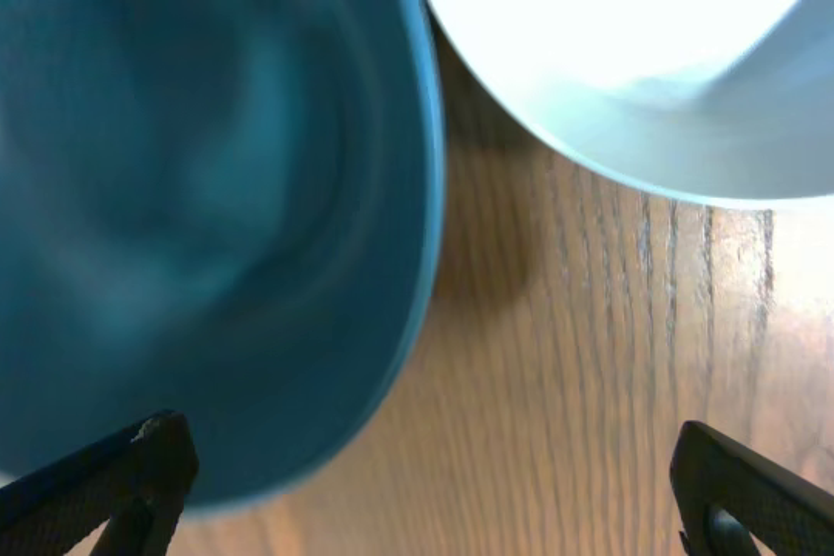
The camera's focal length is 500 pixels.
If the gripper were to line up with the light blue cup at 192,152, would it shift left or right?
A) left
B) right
A)
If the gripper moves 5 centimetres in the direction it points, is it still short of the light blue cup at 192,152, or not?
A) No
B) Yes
B)
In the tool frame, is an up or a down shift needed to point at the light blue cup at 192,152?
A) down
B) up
B)
